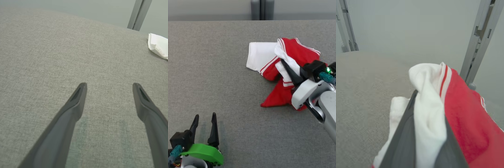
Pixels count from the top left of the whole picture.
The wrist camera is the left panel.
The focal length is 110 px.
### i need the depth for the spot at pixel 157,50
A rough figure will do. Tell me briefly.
Its depth is about 23 centimetres.

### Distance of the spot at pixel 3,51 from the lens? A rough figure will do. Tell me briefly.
Close to 20 centimetres.

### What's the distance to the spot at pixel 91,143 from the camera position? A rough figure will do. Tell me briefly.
12 centimetres.

